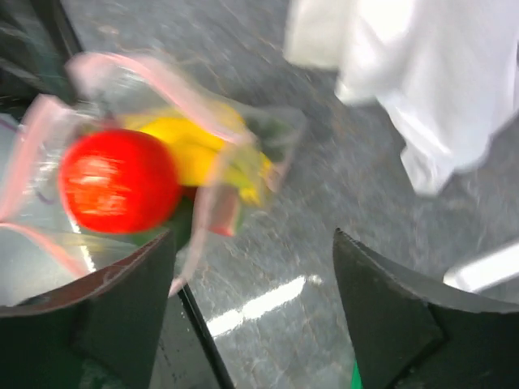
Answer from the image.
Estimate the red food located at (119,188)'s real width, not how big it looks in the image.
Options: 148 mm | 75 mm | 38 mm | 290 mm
75 mm
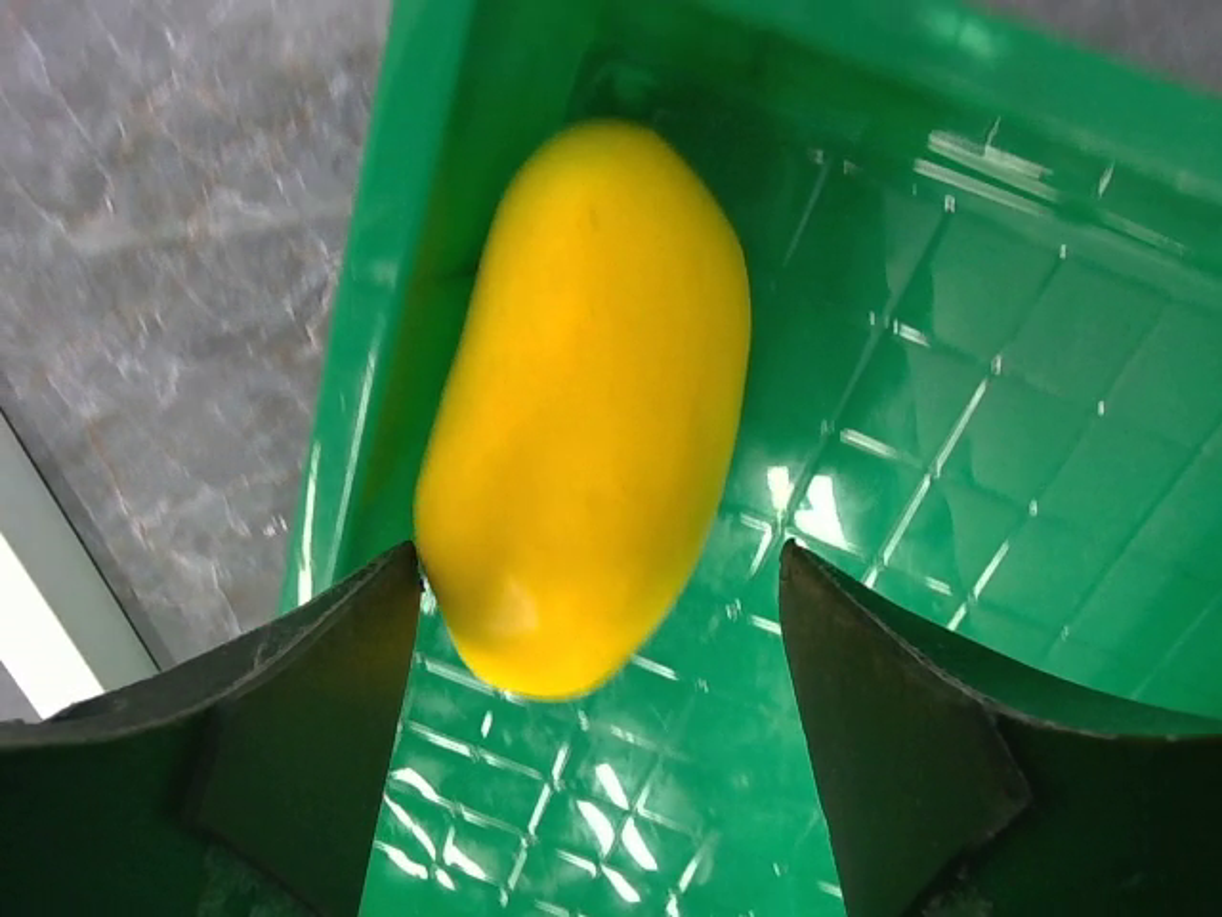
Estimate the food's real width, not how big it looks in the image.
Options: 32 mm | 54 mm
54 mm
